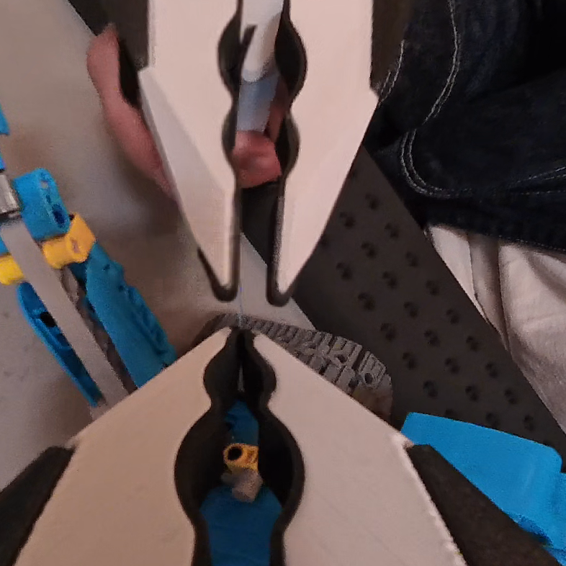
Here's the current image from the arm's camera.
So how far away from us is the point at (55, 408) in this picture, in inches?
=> The camera is 9.3 in from the point at (55, 408).
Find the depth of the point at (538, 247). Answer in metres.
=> I'd estimate 0.422 m.
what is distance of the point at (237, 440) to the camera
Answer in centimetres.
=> It's about 18.2 cm away.
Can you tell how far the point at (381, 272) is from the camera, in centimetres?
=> I'd estimate 34.8 cm.
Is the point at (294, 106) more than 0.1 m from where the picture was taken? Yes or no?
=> Yes.
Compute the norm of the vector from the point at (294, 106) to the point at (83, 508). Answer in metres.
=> Around 0.121 m, point to point.
